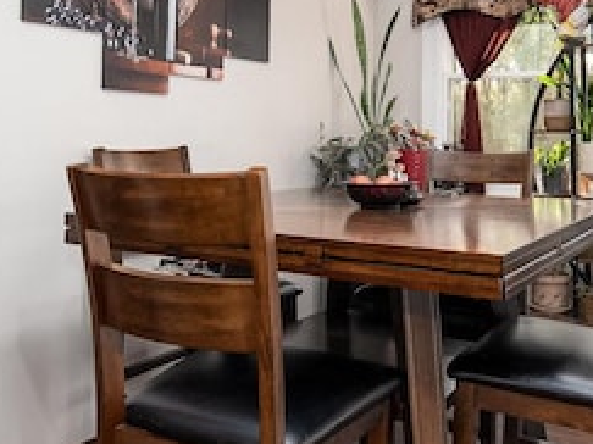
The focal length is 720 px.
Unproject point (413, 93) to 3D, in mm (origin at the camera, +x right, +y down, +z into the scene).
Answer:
(698, -770, 4141)

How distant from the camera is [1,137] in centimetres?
228

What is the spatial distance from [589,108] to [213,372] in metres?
2.44

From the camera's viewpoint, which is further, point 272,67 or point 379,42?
point 379,42

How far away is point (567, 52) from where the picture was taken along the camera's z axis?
10.8 ft

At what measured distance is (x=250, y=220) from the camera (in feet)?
3.80

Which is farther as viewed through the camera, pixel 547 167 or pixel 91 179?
pixel 547 167

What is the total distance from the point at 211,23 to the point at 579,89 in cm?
177

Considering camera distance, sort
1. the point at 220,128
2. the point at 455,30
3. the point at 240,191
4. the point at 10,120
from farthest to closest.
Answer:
the point at 455,30 → the point at 220,128 → the point at 10,120 → the point at 240,191

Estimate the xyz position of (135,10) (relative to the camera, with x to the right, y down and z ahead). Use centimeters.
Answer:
(-61, -81, 266)

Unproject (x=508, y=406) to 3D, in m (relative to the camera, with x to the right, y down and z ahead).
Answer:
(0.46, 0.39, 1.60)

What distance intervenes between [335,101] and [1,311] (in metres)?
2.17

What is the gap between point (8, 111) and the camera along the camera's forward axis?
7.50ft

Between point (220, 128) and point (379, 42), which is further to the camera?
point (379, 42)

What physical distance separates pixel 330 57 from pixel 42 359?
2.17 m

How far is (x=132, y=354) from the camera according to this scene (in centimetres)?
283

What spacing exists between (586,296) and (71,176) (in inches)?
105

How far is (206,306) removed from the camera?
1247mm

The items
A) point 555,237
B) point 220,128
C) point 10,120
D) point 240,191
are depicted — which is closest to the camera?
point 240,191

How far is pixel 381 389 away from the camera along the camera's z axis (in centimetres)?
154

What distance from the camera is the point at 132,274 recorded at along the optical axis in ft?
4.27

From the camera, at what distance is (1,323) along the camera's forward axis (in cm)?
235

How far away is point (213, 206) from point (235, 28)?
85.5 inches
